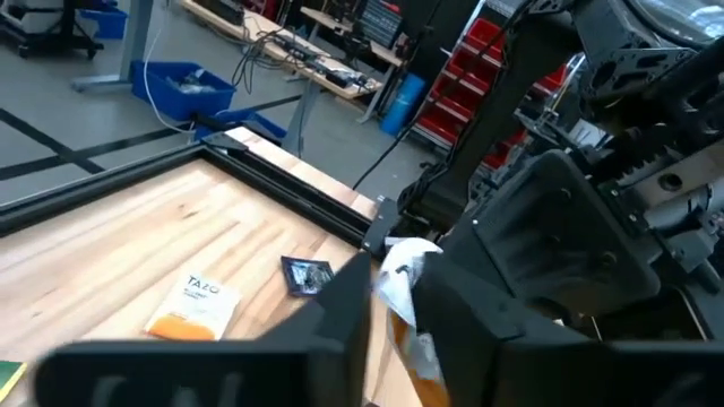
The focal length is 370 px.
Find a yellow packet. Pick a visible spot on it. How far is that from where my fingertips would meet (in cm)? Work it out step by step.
Where the fingertips would meet: pixel (398, 270), depth ≈ 11.0 cm
Yellow packet: pixel (192, 315), depth ≈ 36.4 cm
Forward = object depth − fingertip depth = 36.4 − 11.0 = 25.4 cm
Right of the fingertips ≈ -18.2 cm
Down from the fingertips ≈ 9.0 cm
Distance = √(forward² + right² + down²) = √(25.4² + (-18.2)² + 9.0²) = 32.5 cm
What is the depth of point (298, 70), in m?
1.717
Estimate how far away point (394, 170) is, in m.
3.280
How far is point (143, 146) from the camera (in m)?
1.982
